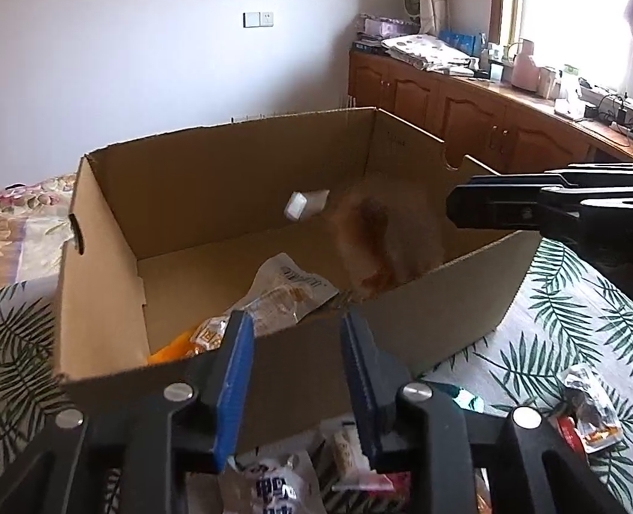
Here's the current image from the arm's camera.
Operator: When you look at this picture and think about how far things are from the camera, which would you say is nearer, the spot at pixel (271, 350) or the spot at pixel (162, 291)?
Robot: The spot at pixel (271, 350)
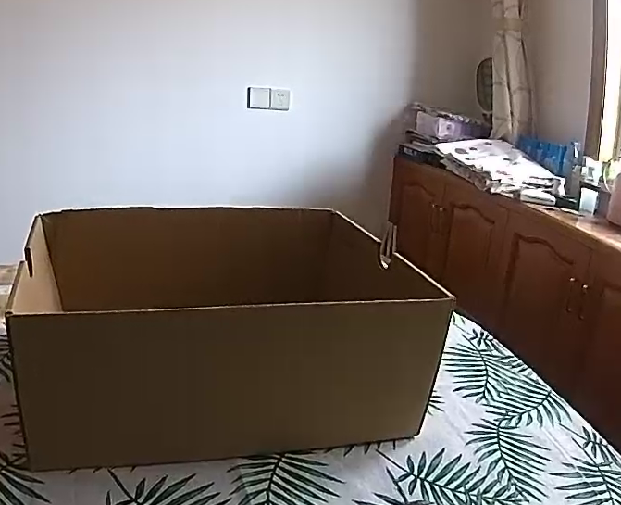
Operator: When you look at this picture and think about how far things are from the camera, which would you say is nearer, the spot at pixel (394, 490) or the spot at pixel (36, 194)?
Robot: The spot at pixel (394, 490)
